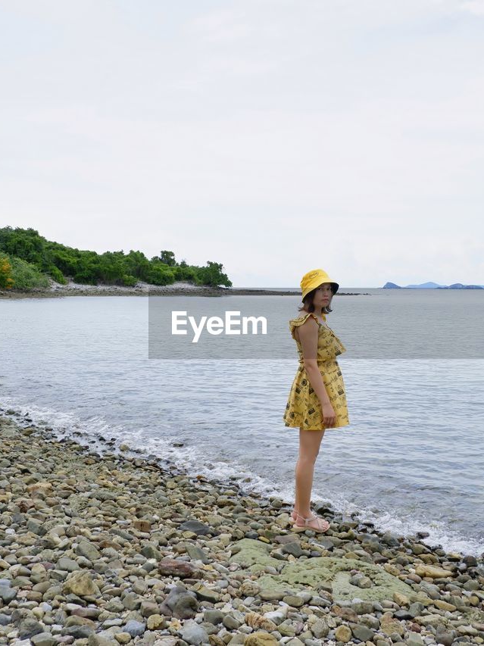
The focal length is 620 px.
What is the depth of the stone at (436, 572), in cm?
613.7
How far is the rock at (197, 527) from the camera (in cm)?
675.8
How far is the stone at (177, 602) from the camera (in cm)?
453.5
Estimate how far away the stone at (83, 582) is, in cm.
465.6
